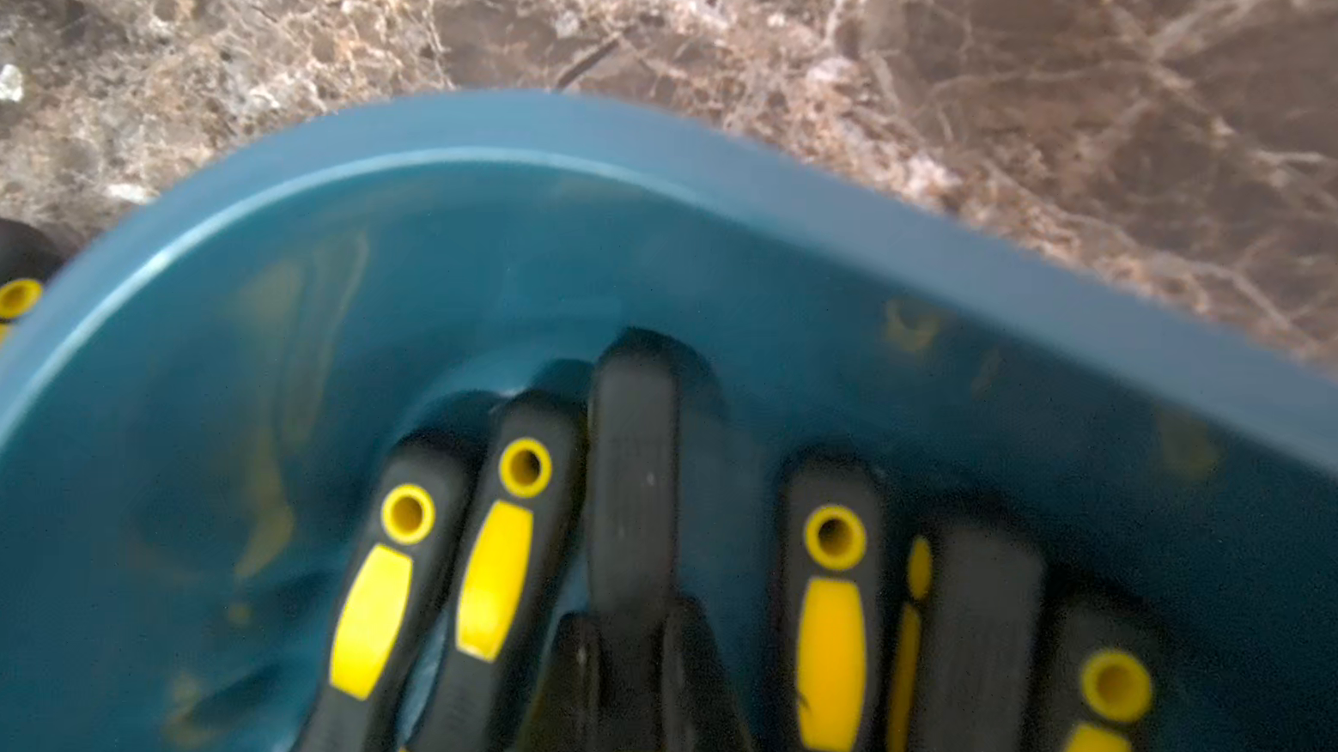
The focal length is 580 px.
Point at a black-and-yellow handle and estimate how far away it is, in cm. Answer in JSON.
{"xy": [530, 488], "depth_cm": 9.1}
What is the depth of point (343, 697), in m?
0.09
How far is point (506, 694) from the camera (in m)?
0.09
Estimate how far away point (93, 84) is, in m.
0.13
